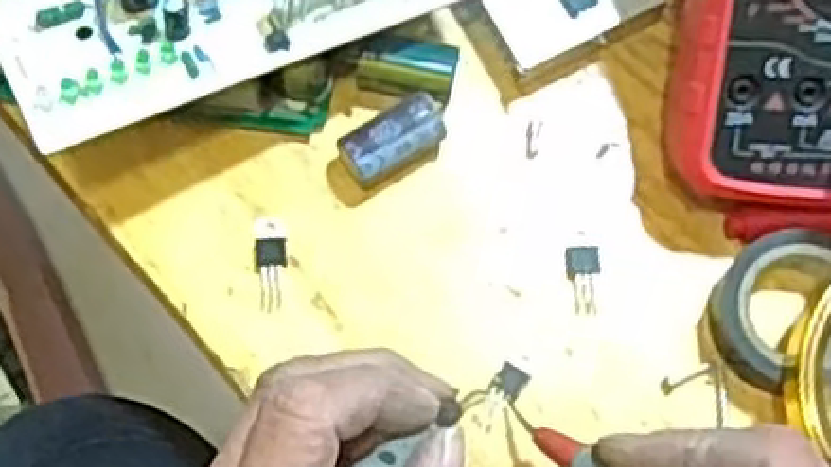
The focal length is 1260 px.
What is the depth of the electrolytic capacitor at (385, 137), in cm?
40.5
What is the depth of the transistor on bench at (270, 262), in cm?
40.8
